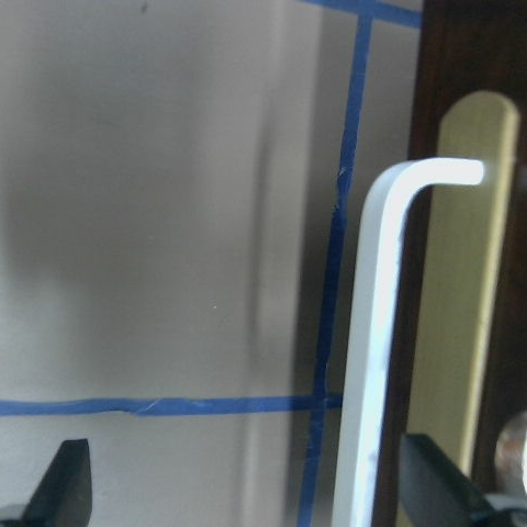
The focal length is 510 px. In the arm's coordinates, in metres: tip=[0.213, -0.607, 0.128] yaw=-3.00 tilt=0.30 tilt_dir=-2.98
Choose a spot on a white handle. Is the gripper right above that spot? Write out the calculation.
White handle: pixel (394, 189)
Going straight down, the gripper lands at: (154, 343)
Offset right in the image ≈ 0.064 m
Offset up in the image ≈ 0.080 m
Image right, in the arm's axes = (cos(yaw), sin(yaw)) = (cos(-3.00), sin(-3.00)) = (-0.990, -0.141)
Image up, in the arm's axes = (-sin(yaw), cos(yaw)) = (0.141, -0.990)
Move = offset right × image right + offset up × image up = 0.064 × (-0.990, -0.141) + 0.080 × (0.141, -0.990) = (-0.052, -0.088) m
Target = tip + move = (0.213, -0.607) + (-0.052, -0.088) = (0.161, -0.695) m
Distance to move = √((-0.052)² + (-0.088)²) = 0.102 m
Lined up (within 0.02 m)? 0.102 ≥ 0.02, so no
